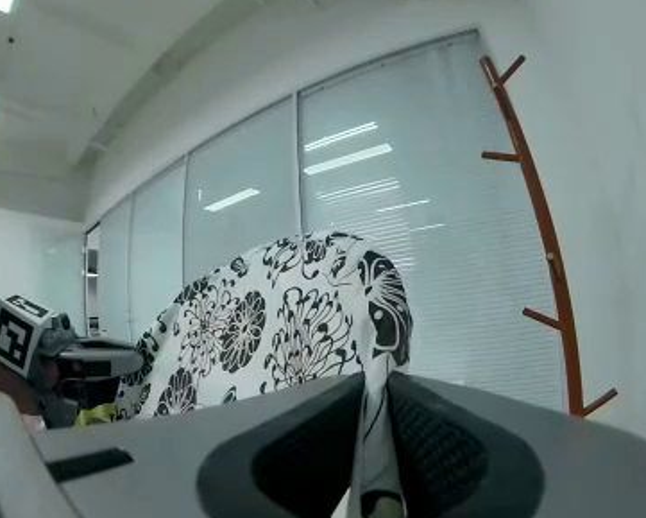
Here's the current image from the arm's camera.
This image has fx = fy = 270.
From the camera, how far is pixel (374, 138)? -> Looking through the camera, pixel (374, 138) is about 132 cm away.
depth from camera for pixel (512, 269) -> Relative to the camera, pixel (512, 269) sits at a depth of 88 cm.
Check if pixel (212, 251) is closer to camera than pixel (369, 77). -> No.
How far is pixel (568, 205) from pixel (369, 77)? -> The direct distance between pixel (568, 205) and pixel (369, 77) works out to 130 cm.
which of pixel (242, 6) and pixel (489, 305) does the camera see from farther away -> Of pixel (242, 6) and pixel (489, 305), the more distant from the viewpoint is pixel (242, 6).
